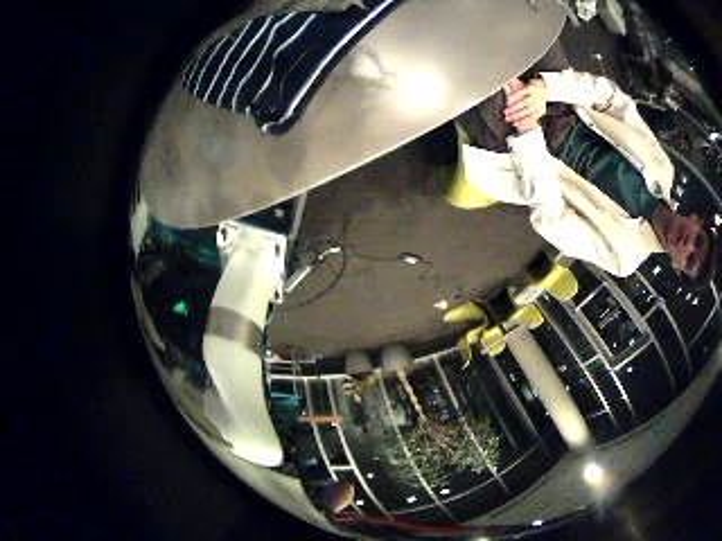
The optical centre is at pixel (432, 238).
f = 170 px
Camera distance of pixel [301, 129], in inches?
Close to 4 inches.
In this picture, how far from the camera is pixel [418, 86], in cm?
I'd say 13 centimeters.
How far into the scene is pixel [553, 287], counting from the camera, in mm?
Estimated at 2296 millimeters.
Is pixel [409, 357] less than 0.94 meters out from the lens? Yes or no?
No.
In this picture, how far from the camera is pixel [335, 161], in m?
Roughly 0.14 meters.
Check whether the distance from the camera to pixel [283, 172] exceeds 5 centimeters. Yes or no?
Yes.
